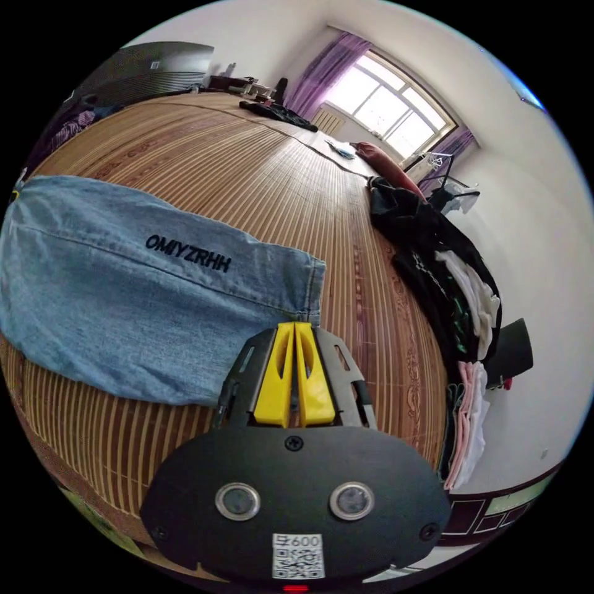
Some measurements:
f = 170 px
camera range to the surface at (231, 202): 0.28 metres
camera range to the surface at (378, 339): 0.28 metres
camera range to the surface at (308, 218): 0.36 metres
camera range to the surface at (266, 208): 0.31 metres
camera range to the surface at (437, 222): 0.46 metres
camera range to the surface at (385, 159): 0.93 metres
